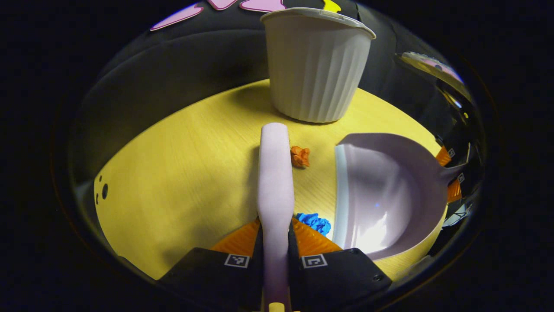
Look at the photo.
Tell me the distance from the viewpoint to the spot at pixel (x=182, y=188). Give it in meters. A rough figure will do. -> 0.16 meters
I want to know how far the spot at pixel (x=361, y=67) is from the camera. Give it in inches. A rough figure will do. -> 6 inches
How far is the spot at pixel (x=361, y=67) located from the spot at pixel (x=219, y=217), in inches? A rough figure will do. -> 13 inches
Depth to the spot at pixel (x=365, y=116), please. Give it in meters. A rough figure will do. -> 0.28 meters
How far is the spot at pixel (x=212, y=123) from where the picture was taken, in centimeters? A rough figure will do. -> 24 centimeters
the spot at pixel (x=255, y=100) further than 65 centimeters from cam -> no
